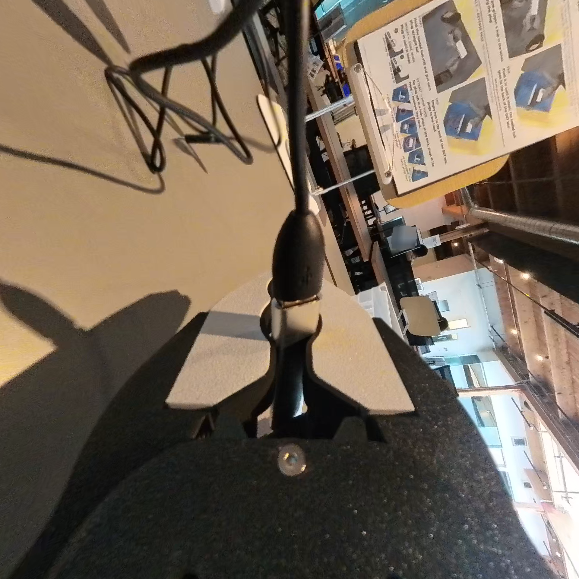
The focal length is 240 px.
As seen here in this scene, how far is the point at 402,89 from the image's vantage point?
449mm

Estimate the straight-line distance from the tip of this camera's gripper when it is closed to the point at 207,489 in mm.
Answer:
110

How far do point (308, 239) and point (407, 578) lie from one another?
0.224 ft

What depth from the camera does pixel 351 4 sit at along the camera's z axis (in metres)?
4.86

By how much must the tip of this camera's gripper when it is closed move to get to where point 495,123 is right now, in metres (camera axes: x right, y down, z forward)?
(0.379, -0.298, 0.302)

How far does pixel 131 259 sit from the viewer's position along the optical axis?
14.5cm

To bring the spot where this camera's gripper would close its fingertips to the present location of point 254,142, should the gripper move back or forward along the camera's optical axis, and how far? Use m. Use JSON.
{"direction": "forward", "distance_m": 0.203}

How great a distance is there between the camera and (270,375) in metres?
0.07

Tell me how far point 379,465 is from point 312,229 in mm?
58

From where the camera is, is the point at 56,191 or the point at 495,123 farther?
the point at 495,123

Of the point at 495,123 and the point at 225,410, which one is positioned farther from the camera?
the point at 495,123

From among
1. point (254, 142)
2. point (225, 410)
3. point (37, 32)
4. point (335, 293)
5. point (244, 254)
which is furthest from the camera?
point (254, 142)

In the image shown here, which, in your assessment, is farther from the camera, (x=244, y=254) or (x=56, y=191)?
(x=244, y=254)

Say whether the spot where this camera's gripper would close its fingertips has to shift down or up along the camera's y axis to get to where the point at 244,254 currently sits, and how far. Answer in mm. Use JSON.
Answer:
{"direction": "up", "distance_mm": 28}

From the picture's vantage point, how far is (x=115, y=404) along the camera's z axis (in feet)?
0.20

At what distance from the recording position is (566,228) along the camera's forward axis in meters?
2.88

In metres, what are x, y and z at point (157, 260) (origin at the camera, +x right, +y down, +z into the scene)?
(-0.087, -0.019, 0.160)

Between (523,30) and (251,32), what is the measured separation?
1.562ft

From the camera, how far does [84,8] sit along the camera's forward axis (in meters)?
0.16

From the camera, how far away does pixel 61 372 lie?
0.342ft

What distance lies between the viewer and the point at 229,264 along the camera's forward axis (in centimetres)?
22.6

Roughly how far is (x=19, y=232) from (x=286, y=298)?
12.0 cm

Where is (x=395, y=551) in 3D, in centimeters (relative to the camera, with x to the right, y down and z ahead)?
(1.7, 4.3, 4.0)

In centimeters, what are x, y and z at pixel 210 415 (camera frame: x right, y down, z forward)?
(-2.0, 3.2, 6.2)

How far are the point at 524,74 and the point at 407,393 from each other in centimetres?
65.9

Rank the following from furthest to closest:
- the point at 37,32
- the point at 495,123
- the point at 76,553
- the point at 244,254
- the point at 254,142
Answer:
1. the point at 495,123
2. the point at 254,142
3. the point at 244,254
4. the point at 37,32
5. the point at 76,553

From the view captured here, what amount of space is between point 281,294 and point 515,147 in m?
0.62
